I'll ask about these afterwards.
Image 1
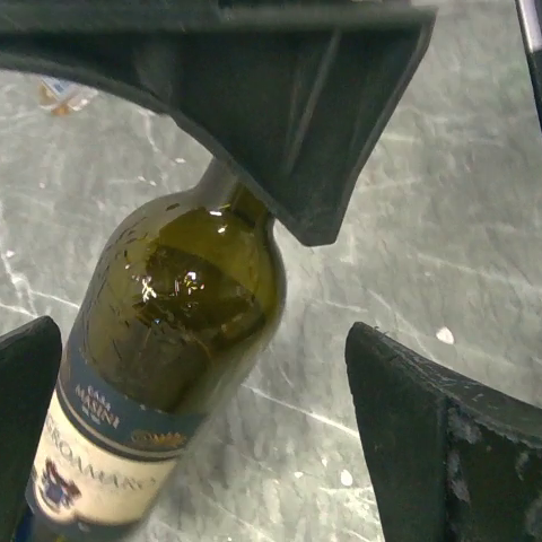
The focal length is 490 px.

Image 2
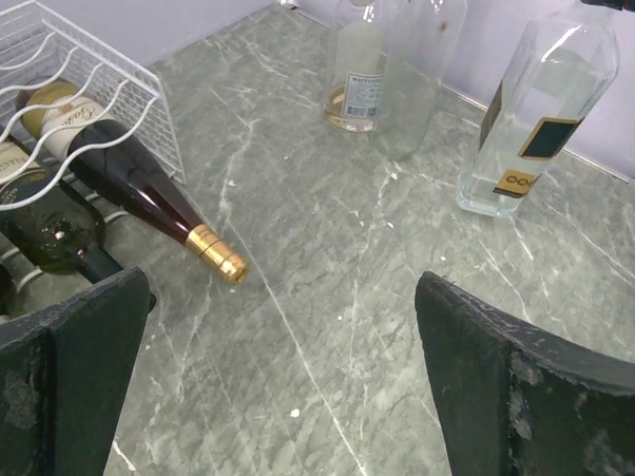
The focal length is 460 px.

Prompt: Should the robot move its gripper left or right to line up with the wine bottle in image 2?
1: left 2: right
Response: 1

